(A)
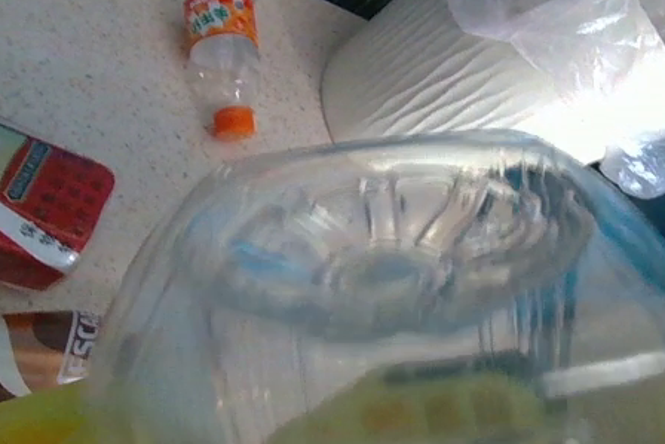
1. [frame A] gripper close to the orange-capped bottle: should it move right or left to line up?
Left.
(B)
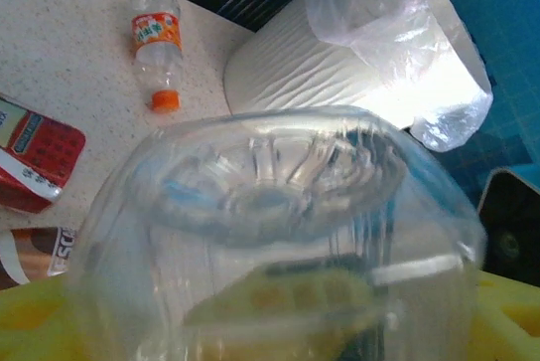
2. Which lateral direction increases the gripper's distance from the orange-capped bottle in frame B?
Right.
